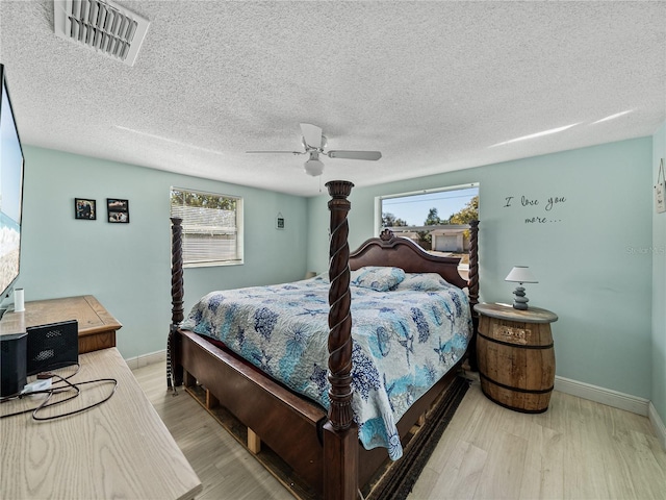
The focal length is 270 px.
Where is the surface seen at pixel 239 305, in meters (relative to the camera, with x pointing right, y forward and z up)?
(-0.76, 2.21, -0.45)

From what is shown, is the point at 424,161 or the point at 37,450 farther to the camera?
the point at 424,161

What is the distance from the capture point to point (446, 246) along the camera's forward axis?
3518 millimetres

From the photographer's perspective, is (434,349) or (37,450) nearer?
(37,450)

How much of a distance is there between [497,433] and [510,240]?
187 centimetres

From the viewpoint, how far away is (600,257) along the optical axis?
96.3 inches

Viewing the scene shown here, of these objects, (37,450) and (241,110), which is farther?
(241,110)

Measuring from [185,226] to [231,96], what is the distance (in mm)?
2414

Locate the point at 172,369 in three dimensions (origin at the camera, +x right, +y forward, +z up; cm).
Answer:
(-154, 260, -114)

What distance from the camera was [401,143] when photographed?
2.45 metres

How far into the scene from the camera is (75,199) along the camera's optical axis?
2727 millimetres

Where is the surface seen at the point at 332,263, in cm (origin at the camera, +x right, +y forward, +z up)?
(0, 129, -6)

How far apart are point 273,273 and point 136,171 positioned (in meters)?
2.34

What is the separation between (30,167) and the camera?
2496mm

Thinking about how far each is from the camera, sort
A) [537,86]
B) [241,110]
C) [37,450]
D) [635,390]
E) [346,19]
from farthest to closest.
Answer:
[635,390]
[241,110]
[537,86]
[346,19]
[37,450]

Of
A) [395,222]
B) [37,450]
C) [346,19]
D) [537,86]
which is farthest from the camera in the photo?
[395,222]

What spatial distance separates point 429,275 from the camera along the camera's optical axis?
124 inches

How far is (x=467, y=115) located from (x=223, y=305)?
95.1 inches

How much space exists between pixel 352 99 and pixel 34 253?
10.4 feet

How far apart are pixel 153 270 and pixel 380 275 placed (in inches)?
106

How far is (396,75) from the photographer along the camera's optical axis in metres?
1.48

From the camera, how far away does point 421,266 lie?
3.41 metres

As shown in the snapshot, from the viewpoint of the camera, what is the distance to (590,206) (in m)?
2.50
